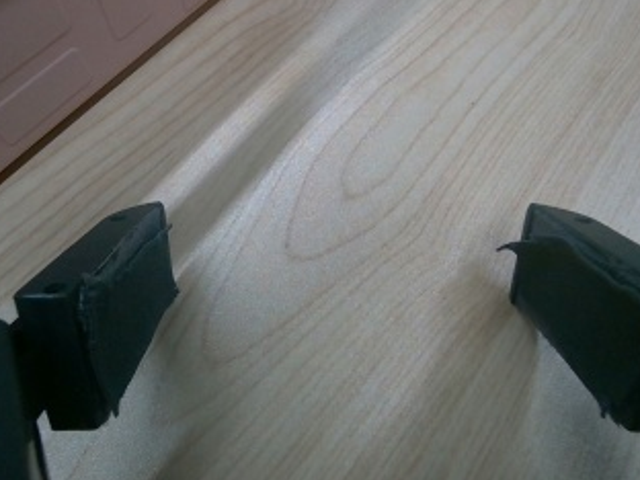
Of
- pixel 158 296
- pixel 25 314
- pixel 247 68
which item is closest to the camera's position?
pixel 25 314

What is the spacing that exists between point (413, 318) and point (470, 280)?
0.02 meters

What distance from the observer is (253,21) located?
0.457 ft

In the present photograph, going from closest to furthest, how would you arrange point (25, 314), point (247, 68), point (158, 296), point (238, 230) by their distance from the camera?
point (25, 314) → point (158, 296) → point (238, 230) → point (247, 68)

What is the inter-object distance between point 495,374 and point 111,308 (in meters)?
0.08

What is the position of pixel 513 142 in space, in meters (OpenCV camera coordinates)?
(0.053, -0.027, 0.124)

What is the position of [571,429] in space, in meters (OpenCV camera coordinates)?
(0.052, 0.039, 0.093)

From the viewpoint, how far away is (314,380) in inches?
3.75

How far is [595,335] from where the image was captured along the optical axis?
0.07 metres

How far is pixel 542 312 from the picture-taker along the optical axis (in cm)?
8.6

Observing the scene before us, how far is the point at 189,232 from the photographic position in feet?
0.36

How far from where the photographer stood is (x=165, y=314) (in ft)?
0.33

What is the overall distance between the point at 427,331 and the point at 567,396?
0.03 m

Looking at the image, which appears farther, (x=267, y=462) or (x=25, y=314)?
(x=267, y=462)

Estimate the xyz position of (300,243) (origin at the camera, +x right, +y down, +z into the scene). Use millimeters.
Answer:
(-5, 1, 108)

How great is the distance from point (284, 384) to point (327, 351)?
0.038ft

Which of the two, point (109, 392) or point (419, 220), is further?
point (419, 220)

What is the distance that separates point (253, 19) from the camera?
0.458 feet

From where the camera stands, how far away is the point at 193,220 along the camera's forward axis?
0.11 m

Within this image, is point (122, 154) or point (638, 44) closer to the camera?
point (122, 154)

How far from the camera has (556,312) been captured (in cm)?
8.1

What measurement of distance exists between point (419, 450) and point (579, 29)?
137mm

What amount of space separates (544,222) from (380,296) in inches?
1.49
